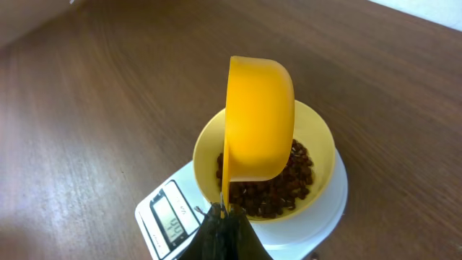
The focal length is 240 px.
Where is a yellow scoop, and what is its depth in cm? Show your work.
Pixel: (258, 126)
Edge pixels: (225, 132), (293, 135)
Apparent size = √((293 − 225)² + (135 − 132)²) = 68 px
Actual size ≈ 3.3 cm
Distance = focal length × actual size ÷ apparent size = 240 × 3.3 ÷ 68 = 11.6 cm
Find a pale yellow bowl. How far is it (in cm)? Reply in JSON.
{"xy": [312, 132], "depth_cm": 21.2}
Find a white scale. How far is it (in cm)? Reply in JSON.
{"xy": [169, 220], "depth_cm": 25.6}
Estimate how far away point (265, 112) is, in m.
0.107
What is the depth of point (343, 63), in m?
0.339
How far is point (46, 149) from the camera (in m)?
0.394
